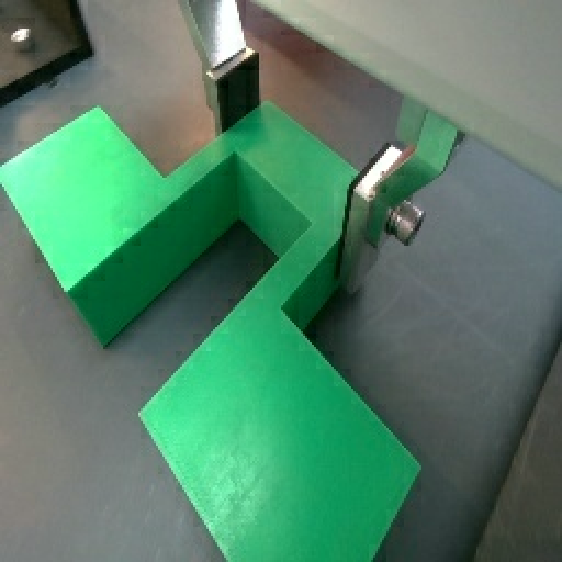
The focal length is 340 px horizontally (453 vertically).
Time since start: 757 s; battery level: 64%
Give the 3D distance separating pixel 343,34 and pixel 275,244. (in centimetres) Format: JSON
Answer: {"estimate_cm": 9}
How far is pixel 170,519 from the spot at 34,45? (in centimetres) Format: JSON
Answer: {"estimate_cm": 23}
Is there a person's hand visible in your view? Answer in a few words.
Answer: No, there isn't.
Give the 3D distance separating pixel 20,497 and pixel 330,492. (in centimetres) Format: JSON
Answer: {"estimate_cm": 10}
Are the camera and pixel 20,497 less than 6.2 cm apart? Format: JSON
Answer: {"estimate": false}
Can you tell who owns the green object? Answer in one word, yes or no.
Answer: No
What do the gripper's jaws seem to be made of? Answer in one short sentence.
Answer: They seem to be made mostly of metal.
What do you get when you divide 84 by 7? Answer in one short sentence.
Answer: Dividing 84 by 7 gives 12.
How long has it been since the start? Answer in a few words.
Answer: 757 s
